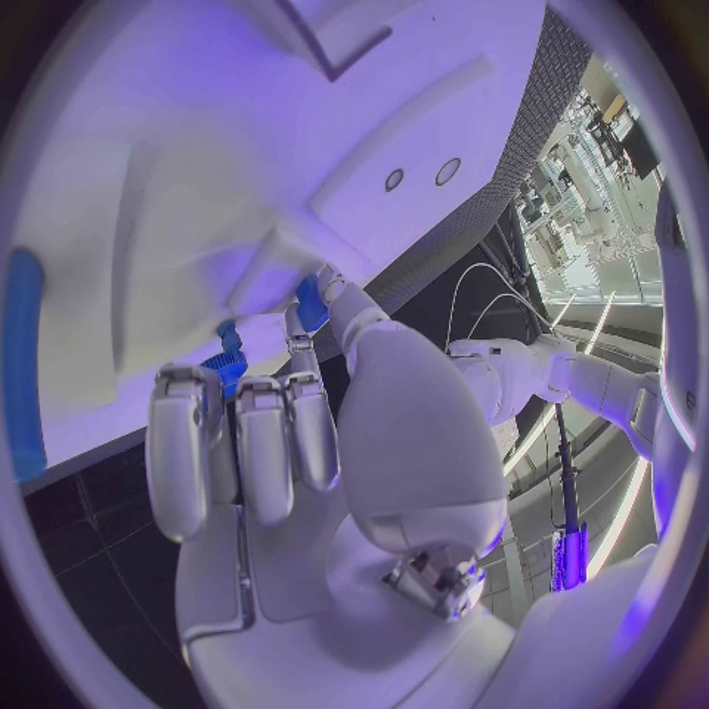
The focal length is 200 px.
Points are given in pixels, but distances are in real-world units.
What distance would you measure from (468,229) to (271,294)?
361mm

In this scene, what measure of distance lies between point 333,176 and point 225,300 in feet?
0.262

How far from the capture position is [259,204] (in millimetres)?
68

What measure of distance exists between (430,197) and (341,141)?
0.311 feet

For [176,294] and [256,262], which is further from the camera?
[256,262]

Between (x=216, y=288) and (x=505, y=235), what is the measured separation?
0.845 meters

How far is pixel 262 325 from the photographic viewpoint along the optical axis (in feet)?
0.527

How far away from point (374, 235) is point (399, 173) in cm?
4.6

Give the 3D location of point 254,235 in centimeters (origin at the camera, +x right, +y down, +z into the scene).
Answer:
(-4.3, -4.4, 8.0)

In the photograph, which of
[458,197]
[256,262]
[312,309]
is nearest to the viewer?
[256,262]

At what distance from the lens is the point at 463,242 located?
0.365 metres

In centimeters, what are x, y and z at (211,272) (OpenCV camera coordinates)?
(-6.5, -3.1, 7.9)

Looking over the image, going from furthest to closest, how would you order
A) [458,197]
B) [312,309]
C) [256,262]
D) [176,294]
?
[458,197] > [312,309] > [256,262] > [176,294]

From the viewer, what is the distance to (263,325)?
0.535ft

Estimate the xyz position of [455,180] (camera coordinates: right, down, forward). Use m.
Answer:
(0.085, -0.110, 0.121)

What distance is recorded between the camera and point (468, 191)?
0.153 meters

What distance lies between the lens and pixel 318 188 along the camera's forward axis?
0.260ft

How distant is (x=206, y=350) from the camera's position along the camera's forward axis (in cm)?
12.8

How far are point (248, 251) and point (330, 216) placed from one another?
0.140ft

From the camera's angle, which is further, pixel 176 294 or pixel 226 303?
pixel 226 303

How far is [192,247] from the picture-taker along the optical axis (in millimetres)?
60

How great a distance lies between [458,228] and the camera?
0.847ft

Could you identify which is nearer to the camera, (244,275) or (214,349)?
(244,275)
